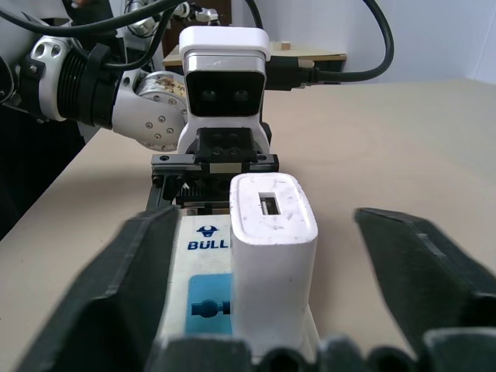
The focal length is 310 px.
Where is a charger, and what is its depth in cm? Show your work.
Position in the image: (273, 233)
Edge pixels: (232, 266), (313, 265)
Span in the image = √((313 − 232)² + (266 − 265)²) = 81 px
True span ≈ 2.4 cm
Distance from the camera = focal length × true span ÷ span in the image = 310 × 2.4 ÷ 81 = 9.2 cm
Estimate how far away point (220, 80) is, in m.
0.161
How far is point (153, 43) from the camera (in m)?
0.209
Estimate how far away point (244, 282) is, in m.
0.092
